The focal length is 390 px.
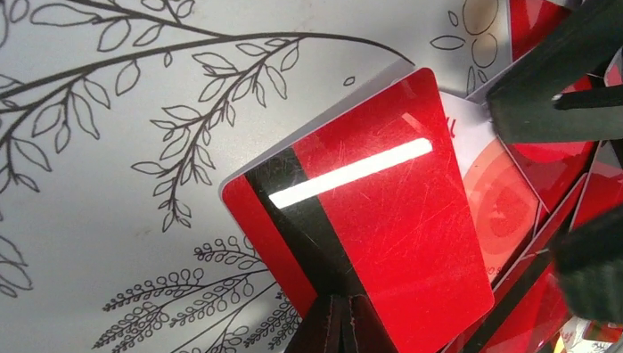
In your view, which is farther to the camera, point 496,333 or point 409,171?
point 496,333

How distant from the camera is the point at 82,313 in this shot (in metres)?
0.071

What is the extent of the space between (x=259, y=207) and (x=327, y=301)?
0.027 metres

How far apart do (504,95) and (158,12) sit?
7.3 centimetres

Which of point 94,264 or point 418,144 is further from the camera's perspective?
point 418,144

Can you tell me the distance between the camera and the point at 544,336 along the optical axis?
0.155m

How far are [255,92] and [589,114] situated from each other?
75 millimetres

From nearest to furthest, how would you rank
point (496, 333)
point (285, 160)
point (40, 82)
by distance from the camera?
point (40, 82) < point (285, 160) < point (496, 333)

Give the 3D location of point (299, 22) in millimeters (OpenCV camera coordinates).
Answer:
(-2, -29, 74)

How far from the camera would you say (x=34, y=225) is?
0.210 ft

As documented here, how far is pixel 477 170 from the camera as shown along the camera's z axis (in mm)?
104

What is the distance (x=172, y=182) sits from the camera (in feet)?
0.235

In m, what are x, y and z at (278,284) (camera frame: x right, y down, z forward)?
(-0.007, 0.025, 0.089)

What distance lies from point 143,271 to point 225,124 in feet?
0.104

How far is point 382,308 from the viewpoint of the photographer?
104 millimetres

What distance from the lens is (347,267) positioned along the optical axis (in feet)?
0.309

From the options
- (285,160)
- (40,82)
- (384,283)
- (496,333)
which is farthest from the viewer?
(496,333)

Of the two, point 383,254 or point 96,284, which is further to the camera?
point 383,254

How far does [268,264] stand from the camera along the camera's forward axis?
0.281 ft

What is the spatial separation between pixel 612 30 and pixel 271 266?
8.6cm

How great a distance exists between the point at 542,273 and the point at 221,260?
11.7 cm

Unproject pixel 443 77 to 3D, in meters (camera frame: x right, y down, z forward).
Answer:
(0.033, -0.025, 0.093)

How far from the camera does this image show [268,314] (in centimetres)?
9.0
